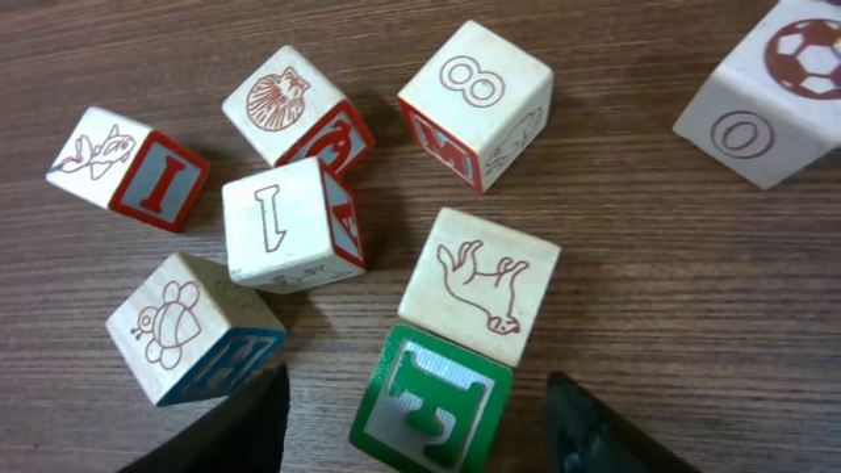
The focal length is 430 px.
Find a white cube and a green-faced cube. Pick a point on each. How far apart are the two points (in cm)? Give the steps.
White cube: at (477, 96), depth ~ 11.6 cm
Green-faced cube: at (439, 388), depth ~ 9.6 cm
Gap across the image ~ 7.3 cm
Depth gap = 11.6 - 9.6 = 2.0 cm
Distance = sqrt(gap across the image**2 + depth gap**2) = sqrt(7.3**2 + 2.0**2) = 7.6 cm
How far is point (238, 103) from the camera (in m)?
0.132
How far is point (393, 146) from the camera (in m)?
0.150
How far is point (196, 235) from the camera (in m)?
0.158
